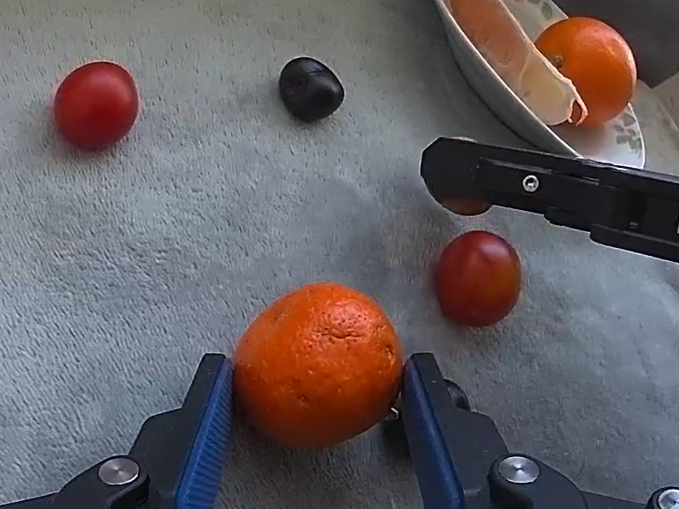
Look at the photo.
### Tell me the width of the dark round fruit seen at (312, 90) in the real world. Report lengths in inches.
About 0.9 in across.

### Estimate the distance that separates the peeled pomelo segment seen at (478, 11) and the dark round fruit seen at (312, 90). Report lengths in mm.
Approximately 137 mm.

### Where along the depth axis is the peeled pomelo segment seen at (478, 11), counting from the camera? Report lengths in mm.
About 267 mm from the camera.

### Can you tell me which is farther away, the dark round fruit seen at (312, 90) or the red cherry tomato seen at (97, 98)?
The dark round fruit, I'd say.

